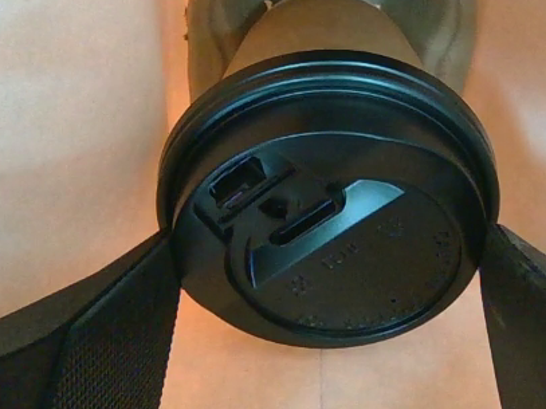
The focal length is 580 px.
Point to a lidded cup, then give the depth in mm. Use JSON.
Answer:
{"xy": [329, 199], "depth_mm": 122}

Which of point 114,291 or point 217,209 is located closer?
point 114,291

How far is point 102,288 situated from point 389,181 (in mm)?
59

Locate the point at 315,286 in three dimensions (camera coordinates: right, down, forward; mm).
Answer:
(10, 19, 135)

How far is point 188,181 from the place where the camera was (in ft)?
0.408

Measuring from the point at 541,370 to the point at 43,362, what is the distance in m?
0.081

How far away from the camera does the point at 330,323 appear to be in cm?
14.4

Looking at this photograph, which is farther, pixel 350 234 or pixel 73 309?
pixel 350 234

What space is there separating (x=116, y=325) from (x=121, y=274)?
0.012 m

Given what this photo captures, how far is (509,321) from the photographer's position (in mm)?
119

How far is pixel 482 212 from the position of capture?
0.417 ft

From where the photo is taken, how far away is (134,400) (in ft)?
0.369

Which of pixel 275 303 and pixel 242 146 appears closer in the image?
pixel 242 146

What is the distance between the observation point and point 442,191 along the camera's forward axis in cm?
12.1

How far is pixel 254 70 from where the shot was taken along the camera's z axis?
0.122 metres

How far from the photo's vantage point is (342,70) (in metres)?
0.118

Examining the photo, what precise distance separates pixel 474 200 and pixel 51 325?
86 mm

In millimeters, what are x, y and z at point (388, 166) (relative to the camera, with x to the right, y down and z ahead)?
(24, -8, 117)
